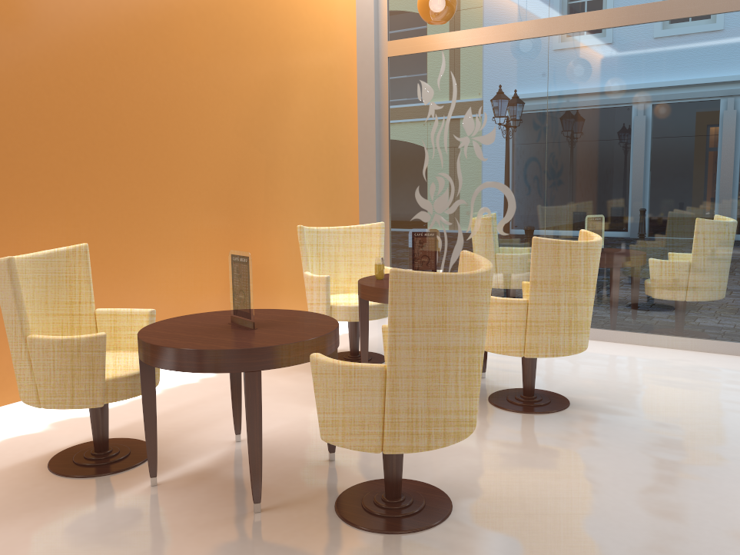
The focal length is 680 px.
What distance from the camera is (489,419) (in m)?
3.78

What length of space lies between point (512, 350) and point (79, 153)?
2813 mm

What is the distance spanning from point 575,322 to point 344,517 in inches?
69.5

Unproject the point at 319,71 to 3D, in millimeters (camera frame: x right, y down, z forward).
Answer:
(-448, -1824, 6023)

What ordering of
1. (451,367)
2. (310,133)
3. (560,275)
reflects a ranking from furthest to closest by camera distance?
1. (310,133)
2. (560,275)
3. (451,367)

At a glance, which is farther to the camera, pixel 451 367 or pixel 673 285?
pixel 673 285

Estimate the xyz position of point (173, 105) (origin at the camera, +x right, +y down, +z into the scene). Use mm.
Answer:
(-1352, -1181, 4691)

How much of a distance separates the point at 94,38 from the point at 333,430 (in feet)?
9.98

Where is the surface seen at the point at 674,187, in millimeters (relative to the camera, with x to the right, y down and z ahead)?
(2327, -690, 5191)

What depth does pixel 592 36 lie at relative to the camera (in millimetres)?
5389

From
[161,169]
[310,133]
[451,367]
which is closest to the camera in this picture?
[451,367]

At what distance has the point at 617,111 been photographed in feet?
17.6

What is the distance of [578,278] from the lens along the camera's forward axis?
366 centimetres

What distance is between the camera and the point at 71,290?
3480 millimetres

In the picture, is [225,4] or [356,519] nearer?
[356,519]

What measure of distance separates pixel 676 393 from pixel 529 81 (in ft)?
9.36

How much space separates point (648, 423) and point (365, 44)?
171 inches

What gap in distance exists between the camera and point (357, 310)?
4.79m

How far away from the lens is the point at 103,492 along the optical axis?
9.64 feet

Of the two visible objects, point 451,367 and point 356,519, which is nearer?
point 451,367

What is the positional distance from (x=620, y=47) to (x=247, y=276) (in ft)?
12.6

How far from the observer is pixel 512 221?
593 centimetres

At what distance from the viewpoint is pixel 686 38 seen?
5.03 meters
